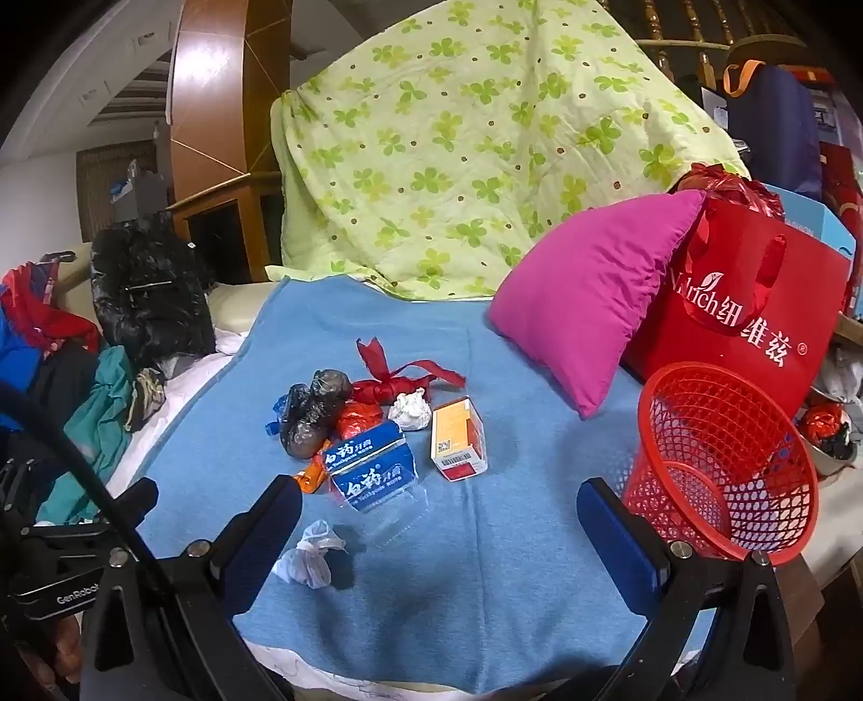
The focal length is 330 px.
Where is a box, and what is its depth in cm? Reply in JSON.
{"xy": [457, 424], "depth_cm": 35.8}
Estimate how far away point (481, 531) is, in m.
0.301
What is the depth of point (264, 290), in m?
0.871
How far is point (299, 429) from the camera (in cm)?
36.0
